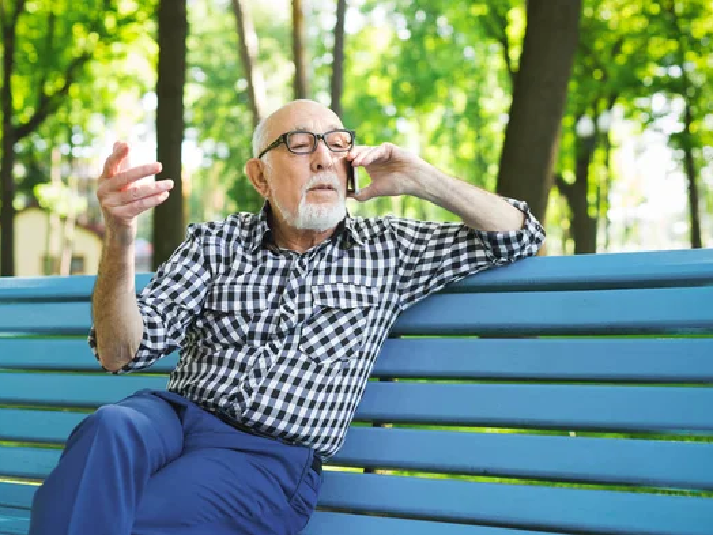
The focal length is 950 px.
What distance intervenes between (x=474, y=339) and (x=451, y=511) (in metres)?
0.52

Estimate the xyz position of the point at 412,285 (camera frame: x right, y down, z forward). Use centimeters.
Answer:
(18, 6, 302)

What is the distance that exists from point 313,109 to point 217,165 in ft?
142

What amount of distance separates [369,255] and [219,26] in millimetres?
36769

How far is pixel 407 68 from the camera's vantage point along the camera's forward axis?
2057cm

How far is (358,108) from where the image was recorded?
78.5 feet

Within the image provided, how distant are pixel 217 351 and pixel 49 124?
22029 millimetres

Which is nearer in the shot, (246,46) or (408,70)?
(246,46)

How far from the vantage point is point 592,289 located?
282cm

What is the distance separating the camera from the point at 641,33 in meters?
15.9

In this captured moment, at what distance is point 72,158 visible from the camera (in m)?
27.4

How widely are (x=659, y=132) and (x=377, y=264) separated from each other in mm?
17075

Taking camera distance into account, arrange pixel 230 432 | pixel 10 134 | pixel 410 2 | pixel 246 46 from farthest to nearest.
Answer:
pixel 410 2, pixel 10 134, pixel 246 46, pixel 230 432

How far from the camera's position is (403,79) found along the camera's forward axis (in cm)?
2096

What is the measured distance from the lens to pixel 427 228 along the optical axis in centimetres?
317

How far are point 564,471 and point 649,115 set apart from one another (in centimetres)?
1657

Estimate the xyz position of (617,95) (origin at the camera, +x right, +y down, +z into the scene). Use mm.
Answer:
(5042, -3318, 18307)

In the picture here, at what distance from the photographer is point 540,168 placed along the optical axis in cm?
587

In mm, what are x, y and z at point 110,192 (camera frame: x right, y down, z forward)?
(-665, -203, 2569)

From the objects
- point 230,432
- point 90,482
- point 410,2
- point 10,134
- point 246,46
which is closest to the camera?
point 90,482

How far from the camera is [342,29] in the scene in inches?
431

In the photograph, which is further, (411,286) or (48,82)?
(48,82)

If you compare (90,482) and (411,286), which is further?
(411,286)
